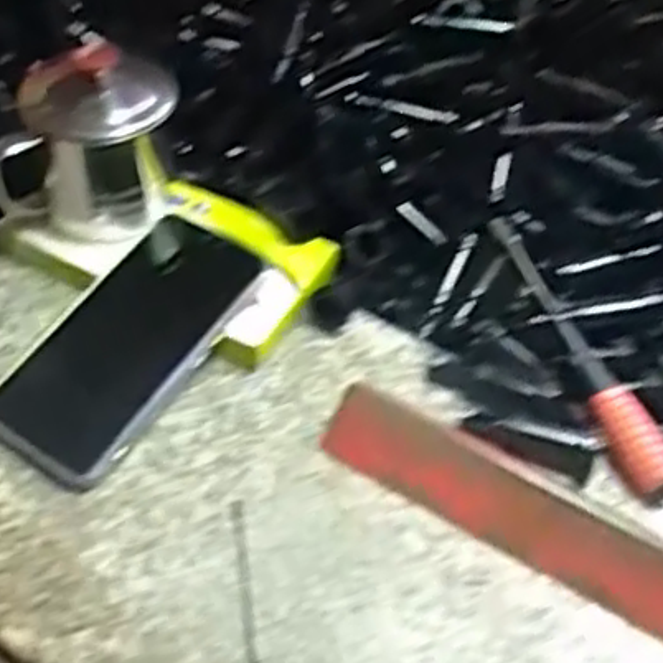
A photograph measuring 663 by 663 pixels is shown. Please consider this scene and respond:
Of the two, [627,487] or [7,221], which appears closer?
[627,487]

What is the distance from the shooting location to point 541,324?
0.55m

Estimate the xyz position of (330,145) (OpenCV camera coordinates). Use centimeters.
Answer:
(-0.1, -11.1, 60.4)

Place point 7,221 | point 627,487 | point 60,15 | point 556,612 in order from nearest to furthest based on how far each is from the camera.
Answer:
point 556,612 → point 627,487 → point 7,221 → point 60,15

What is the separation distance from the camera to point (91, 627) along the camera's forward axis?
42.9 cm

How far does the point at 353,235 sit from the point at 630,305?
15.2 centimetres

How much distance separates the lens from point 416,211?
23.57 inches

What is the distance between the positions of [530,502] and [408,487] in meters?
0.06

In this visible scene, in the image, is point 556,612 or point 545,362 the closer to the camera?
point 556,612

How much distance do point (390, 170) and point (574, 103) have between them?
0.12 meters

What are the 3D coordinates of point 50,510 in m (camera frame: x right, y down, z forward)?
(-0.131, 0.083, 0.469)

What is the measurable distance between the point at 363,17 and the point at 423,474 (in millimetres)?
305

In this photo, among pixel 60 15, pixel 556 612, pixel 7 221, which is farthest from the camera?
pixel 60 15

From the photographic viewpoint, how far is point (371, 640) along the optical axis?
0.44 metres

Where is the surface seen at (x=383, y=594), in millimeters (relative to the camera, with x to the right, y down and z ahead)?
(22, 114, 459)

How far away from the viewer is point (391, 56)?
2.040 ft

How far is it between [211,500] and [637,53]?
1.314 feet

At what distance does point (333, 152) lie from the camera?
60.5 centimetres

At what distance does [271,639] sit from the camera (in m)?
0.44

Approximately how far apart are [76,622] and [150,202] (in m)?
0.23

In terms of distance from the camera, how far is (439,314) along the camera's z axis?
0.57 metres

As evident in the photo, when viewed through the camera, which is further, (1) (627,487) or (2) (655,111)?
(2) (655,111)

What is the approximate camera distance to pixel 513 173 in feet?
1.95
